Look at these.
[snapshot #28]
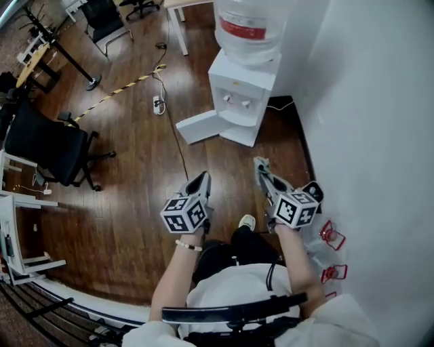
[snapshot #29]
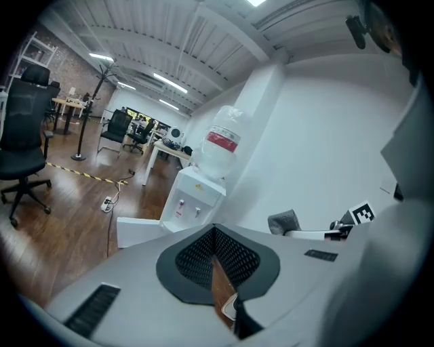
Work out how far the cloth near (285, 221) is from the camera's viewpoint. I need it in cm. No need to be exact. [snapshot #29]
about 18 cm

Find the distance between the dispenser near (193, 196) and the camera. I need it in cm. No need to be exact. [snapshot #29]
about 57 cm

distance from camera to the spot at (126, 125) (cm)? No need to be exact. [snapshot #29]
about 164 cm

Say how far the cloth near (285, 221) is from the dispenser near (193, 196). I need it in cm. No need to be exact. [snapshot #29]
about 48 cm

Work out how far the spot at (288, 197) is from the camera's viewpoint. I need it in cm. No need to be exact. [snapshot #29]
about 69 cm

